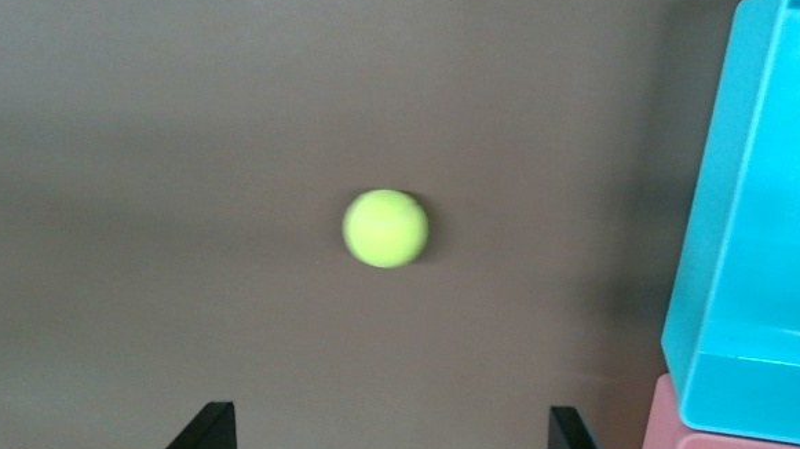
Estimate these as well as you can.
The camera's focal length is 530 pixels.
In the direction the fingers point, how far is the blue bin at (766, 328) ahead of the jaws? In centimetres, please. Answer: The forward distance from the fingertips along the gripper's pointing direction to the blue bin at (766, 328) is 29.6 centimeters.
In the wrist cam, what up/down offset separates the end effector's pointing axis from the tennis ball at (383, 222)? In centimetres, please. Answer: In the gripper's frame, the tennis ball at (383, 222) sits relative to its pointing line, up or down, at 2.9 centimeters up.
How much approach distance remains between the fingertips and the tennis ball at (383, 222)? In centimetres, please. Answer: The along-axis distance from the fingertips to the tennis ball at (383, 222) works out to 28.3 centimeters.
